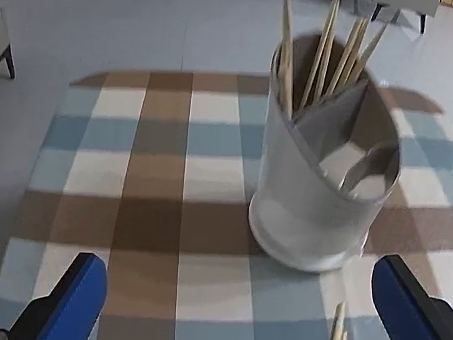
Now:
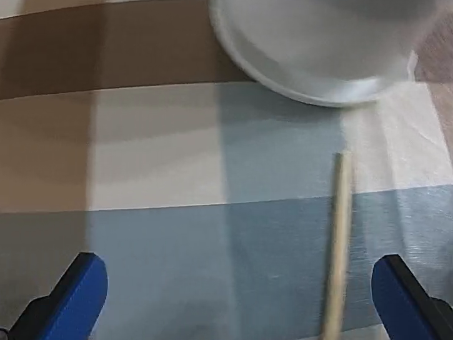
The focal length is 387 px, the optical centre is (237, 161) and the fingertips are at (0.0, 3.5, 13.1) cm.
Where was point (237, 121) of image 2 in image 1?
[259, 279]
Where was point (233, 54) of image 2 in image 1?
[258, 240]
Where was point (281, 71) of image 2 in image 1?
[285, 251]
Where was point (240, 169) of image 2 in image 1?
[262, 304]
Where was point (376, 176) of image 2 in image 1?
[339, 311]
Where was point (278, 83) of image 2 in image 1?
[284, 257]
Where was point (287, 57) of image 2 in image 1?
[289, 243]
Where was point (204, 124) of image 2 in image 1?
[240, 279]
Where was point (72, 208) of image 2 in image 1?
[161, 317]
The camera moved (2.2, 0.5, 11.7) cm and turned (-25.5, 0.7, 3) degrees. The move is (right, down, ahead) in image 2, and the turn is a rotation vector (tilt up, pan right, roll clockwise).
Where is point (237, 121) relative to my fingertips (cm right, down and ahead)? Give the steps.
Same point in image 1: (259, 279)
Lens distortion: too large to triangulate
Depth ≈ 20.1 cm
Right of the camera = (x - centre x) · depth / focal length = (237 - 237) · 20.1 / 387 = 0.0 cm
Down from the camera = (y - centre y) · depth / focal length = (121 - 161) · 20.1 / 387 = -2.1 cm
Offset = (right, down, depth) - fingertips = (0.0, -2.1, 20.1) - (0.0, 3.5, 13.1) = (0.0, -5.6, 7.0) cm
Between the fingers? no
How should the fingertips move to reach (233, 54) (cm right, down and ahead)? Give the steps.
Same point in image 1: (258, 240)
Lens distortion: too large to triangulate
Depth ≈ 20.7 cm
Right of the camera ≈ -0.2 cm
Down from the camera ≈ -5.9 cm
Offset = (right, down, depth) - fingertips = (-0.2, -5.9, 20.7) - (0.0, 3.5, 13.1) = (-0.2, -9.4, 7.6) cm
Between the fingers? no
